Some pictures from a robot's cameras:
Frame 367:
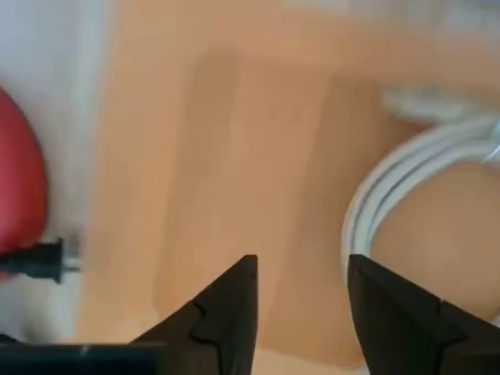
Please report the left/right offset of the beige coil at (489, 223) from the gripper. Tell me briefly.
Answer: Maybe 0.107 metres to the right.
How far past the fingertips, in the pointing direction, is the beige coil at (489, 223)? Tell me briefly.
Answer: Looks like 0.079 metres.
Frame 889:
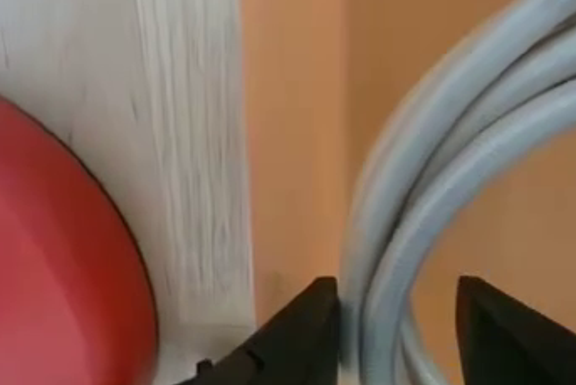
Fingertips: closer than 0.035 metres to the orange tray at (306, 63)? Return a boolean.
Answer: False
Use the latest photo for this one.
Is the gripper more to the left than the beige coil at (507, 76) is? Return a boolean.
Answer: True
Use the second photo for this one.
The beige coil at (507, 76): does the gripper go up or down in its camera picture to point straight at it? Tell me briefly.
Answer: That's a move up.
